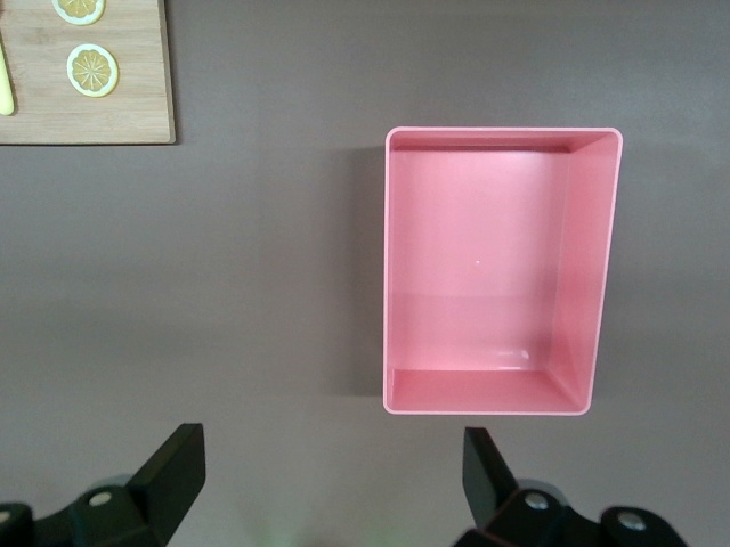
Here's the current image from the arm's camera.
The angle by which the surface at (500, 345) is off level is 0 deg.
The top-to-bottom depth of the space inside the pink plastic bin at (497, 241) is 10 cm.
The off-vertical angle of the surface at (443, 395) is 1 deg.
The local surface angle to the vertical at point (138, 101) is 88 deg.
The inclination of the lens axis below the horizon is 78 deg.
